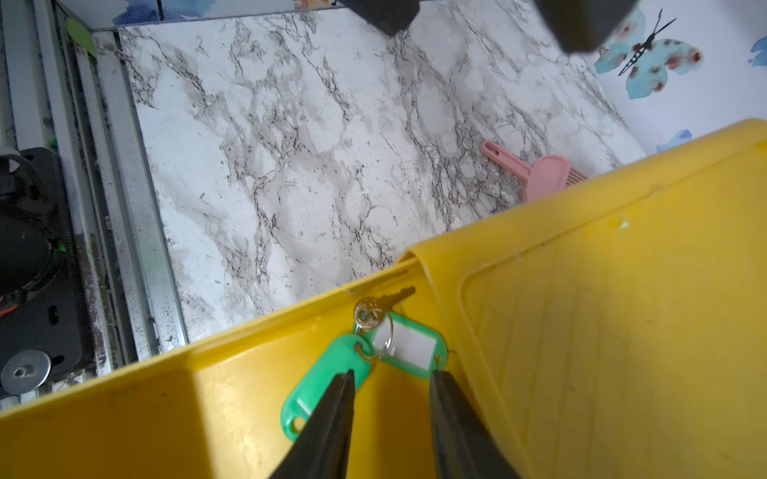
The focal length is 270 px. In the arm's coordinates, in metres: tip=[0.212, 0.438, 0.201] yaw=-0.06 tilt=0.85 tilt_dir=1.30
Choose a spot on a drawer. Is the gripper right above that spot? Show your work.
Drawer: pixel (207, 414)
Where the gripper would land: (375, 383)
Error right in the picture ≈ -0.069 m
Error up in the picture ≈ -0.012 m
Picture right, in the arm's axes = (cos(yaw), sin(yaw)) = (cos(-0.06), sin(-0.06)) = (0.998, -0.060)
Picture up, in the arm's axes = (-sin(yaw), cos(yaw)) = (0.060, 0.998)
Move = error right · picture right + error up · picture up = -0.069 · (0.998, -0.060) + (-0.012) · (0.060, 0.998) = (-0.070, -0.008) m
Target = tip + move = (0.212, 0.438) + (-0.070, -0.008) = (0.142, 0.430) m
Distance to move = √((-0.070)² + (-0.008)²) = 0.070 m
Lined up (within 0.02 m)? 0.070 ≥ 0.02, so no
